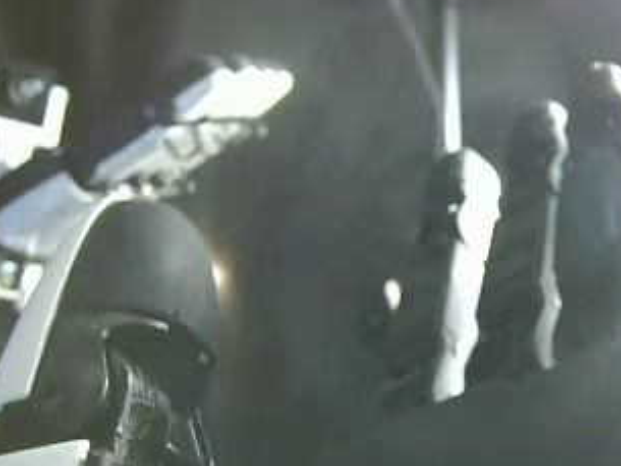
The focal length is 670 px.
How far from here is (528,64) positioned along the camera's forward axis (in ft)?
2.930

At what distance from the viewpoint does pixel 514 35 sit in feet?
2.930

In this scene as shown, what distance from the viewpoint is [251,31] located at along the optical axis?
90.8 centimetres

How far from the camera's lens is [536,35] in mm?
885

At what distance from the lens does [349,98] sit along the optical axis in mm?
882
